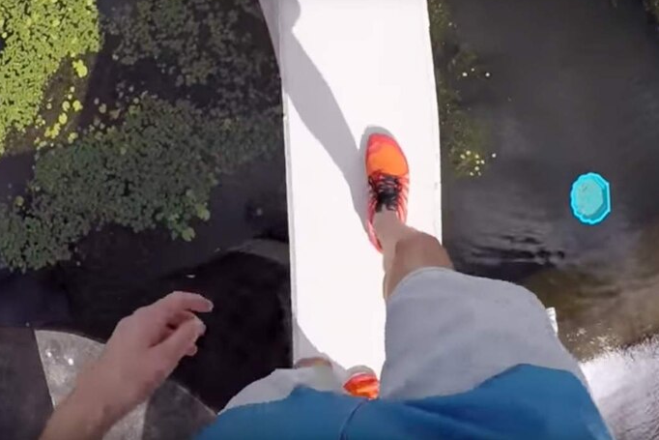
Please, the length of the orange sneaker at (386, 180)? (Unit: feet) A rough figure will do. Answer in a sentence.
Taking its longest dimension, the orange sneaker at (386, 180) measures about 1 foot.
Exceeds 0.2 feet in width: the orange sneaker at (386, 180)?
Yes
